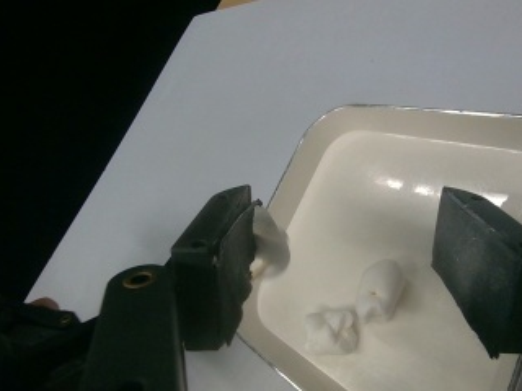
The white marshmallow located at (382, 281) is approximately 1.9 cm in width.
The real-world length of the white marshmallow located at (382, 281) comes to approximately 3.1 cm.
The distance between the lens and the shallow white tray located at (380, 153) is 21.2 cm.
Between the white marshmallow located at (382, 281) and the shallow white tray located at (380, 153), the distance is 8.4 cm.
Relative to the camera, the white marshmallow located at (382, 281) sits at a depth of 15.7 cm.
